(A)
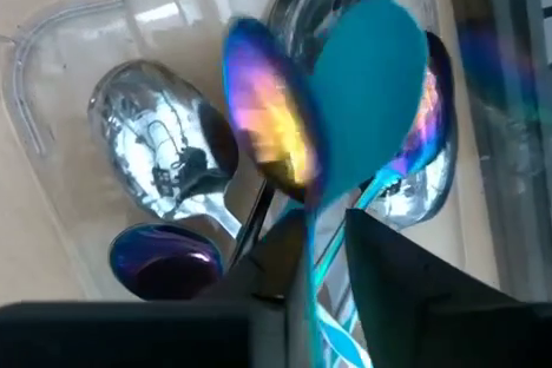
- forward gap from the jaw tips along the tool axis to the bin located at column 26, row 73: 0.023 meters.
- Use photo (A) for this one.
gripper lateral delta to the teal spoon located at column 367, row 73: 0.010 meters right.
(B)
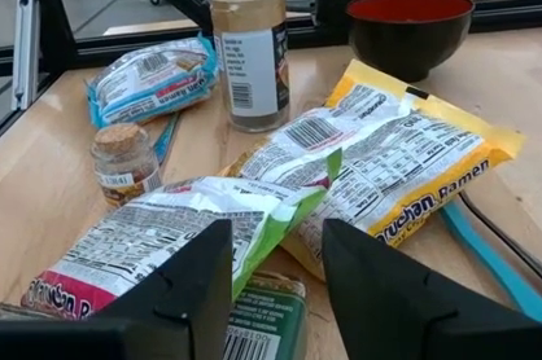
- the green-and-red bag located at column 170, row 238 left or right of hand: Left.
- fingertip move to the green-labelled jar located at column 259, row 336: 0.002 meters left; 0.058 meters down; 0.026 meters forward.
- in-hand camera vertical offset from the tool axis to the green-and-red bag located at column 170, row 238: 0.032 meters down.
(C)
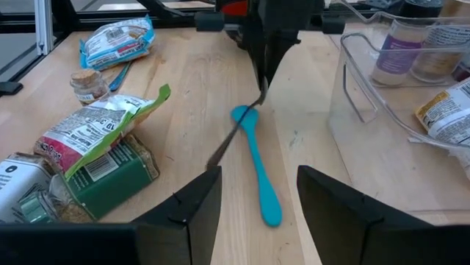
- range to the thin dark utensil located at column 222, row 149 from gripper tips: 0.178 meters.
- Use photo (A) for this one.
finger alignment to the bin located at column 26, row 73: 0.092 meters left; 0.039 meters up.
